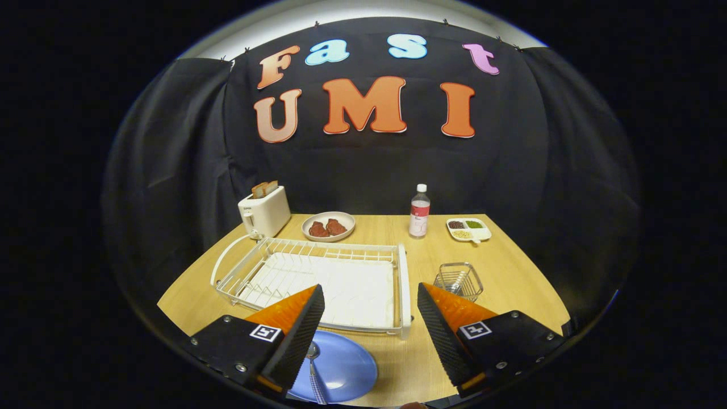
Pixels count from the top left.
Operator: Checking: how far is point (x=295, y=204) from my camera right now?
Robot: approx. 86.1 centimetres
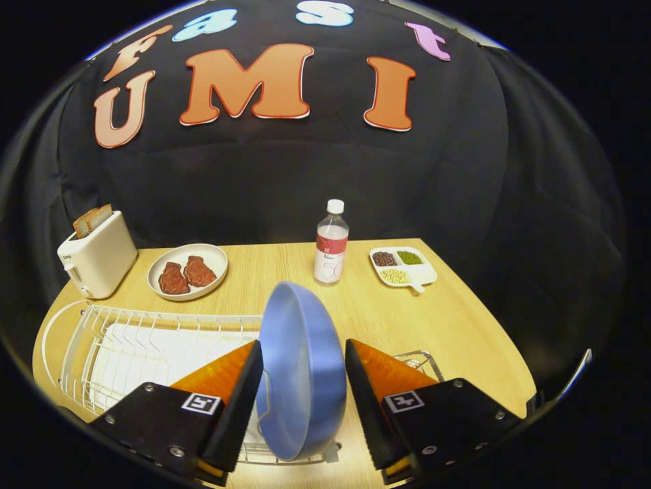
Operator: Checking: how far is the capped bottle seen at (x=331, y=243) from my camera right now?
Robot: approx. 38.6 centimetres
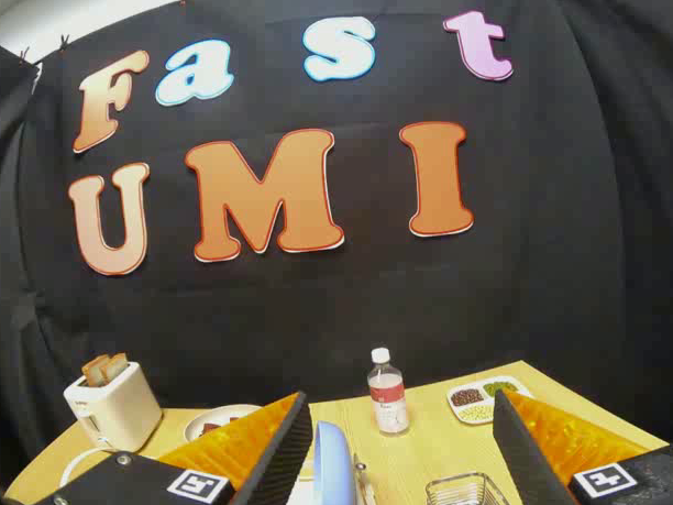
Operator: Checking: how far is point (x=184, y=12) from my camera right now?
Robot: approx. 71.5 centimetres
